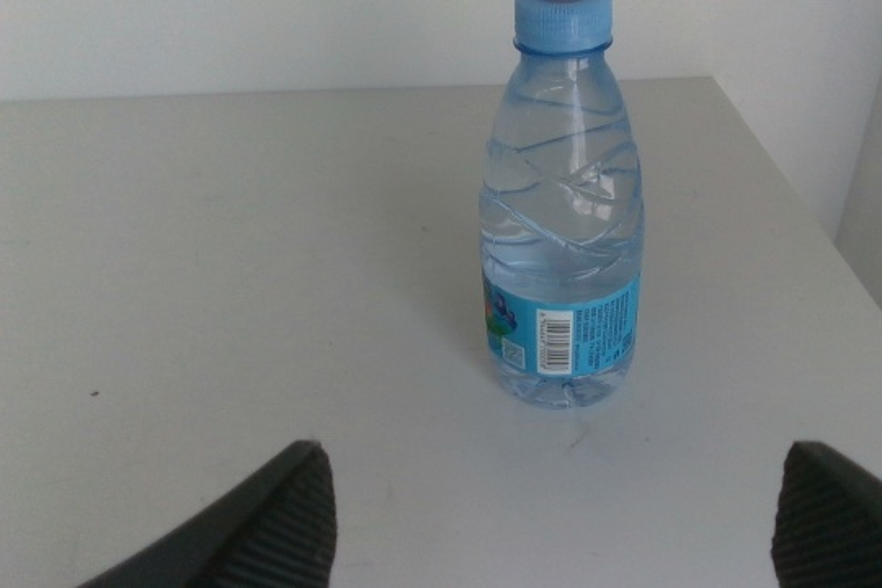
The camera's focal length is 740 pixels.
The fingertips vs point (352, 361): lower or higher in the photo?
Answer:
Lower
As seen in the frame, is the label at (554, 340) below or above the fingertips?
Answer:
Above
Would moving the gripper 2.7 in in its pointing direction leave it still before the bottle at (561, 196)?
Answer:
Yes
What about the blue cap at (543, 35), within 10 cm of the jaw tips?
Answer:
No
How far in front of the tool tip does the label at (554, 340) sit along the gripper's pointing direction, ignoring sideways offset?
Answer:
164 mm
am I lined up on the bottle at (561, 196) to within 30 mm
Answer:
Yes
